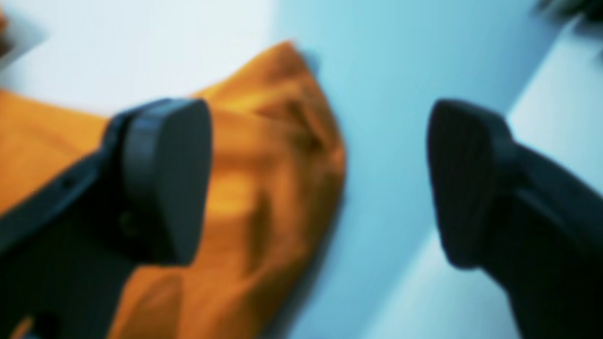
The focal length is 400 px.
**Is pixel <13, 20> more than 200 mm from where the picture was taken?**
Yes

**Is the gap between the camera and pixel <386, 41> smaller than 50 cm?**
Yes

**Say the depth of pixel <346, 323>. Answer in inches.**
8.2 in

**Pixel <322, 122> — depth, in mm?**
236 mm

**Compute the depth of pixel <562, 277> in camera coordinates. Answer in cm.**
6.2 cm

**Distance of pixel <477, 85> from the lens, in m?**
0.242 m

